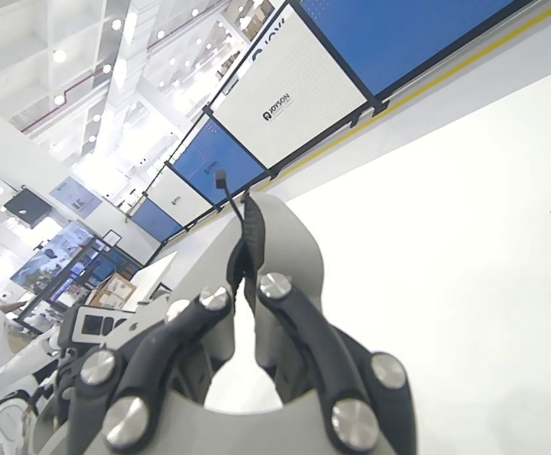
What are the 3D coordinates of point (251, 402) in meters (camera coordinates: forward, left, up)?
(0.361, 0.028, -0.209)

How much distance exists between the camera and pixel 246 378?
15.60 inches

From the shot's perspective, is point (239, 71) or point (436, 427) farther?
point (239, 71)

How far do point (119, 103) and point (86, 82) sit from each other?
34.17 inches

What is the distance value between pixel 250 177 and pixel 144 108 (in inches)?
235.04

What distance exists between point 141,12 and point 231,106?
618.3 cm

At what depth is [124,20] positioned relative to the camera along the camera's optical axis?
260.62 inches

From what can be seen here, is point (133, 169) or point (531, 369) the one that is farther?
point (133, 169)

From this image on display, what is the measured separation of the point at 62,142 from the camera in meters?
6.639

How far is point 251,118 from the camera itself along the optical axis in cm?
271.9

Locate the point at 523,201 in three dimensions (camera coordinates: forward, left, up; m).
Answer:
(0.290, -0.225, 0.025)

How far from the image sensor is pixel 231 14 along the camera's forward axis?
26.008ft

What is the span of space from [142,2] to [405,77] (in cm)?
720.4

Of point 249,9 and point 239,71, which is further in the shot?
point 249,9

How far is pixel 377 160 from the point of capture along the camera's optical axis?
53.2cm

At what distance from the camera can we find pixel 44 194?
162.56 inches

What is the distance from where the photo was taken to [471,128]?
408 millimetres

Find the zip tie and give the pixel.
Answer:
(232,204)
